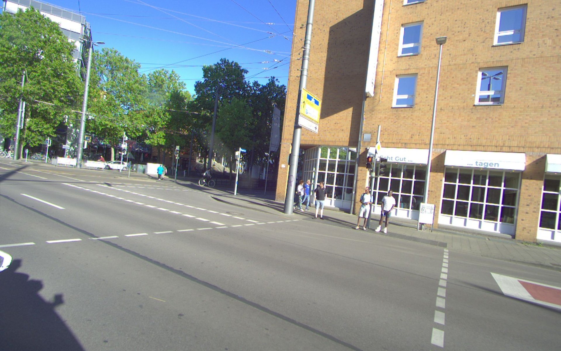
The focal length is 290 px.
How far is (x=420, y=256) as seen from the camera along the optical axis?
8428 mm

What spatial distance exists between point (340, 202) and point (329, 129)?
444cm

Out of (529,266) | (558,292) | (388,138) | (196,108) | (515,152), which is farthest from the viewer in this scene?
(196,108)

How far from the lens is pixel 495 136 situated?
44.9 ft

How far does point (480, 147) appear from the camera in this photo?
1397cm

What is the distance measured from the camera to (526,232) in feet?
42.5

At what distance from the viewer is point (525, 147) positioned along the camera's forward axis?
1306 cm

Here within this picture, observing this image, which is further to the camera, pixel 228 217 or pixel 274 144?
pixel 274 144

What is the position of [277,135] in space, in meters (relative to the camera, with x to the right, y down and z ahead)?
(-0.41, -4.27, 26.95)

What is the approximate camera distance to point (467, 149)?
1421 cm

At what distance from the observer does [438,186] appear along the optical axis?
14.8m

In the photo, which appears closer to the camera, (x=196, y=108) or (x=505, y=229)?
(x=505, y=229)

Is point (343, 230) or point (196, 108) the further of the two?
point (196, 108)

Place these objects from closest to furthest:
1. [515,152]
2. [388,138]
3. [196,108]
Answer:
[515,152], [388,138], [196,108]

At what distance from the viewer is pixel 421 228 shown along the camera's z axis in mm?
13696

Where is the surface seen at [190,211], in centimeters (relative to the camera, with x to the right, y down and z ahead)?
(-362, 106, 1139)

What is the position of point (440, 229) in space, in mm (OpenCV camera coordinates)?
(8059, 2246, 14652)

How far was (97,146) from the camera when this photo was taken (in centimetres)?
7376

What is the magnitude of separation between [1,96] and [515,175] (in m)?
54.6

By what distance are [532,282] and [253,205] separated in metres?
11.7

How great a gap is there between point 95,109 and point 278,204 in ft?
136

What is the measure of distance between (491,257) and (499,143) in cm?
654

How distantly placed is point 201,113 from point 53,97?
2148 centimetres
